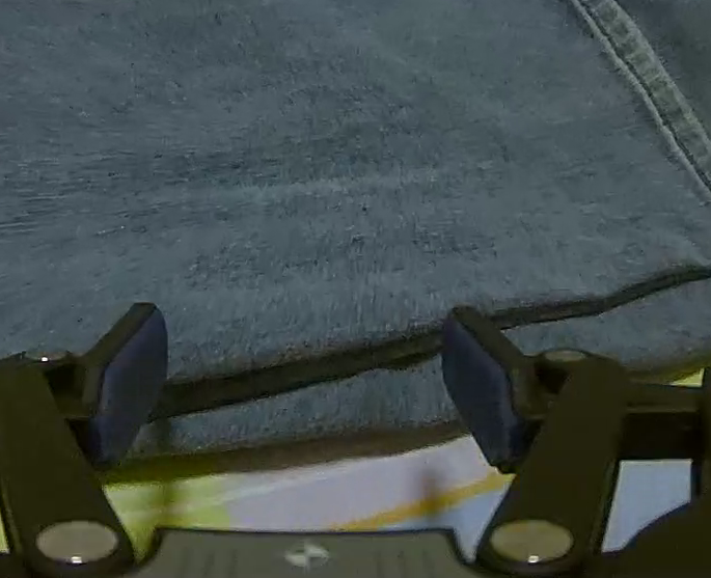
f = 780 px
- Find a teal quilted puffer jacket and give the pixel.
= not visible
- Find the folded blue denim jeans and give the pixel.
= x=279, y=135
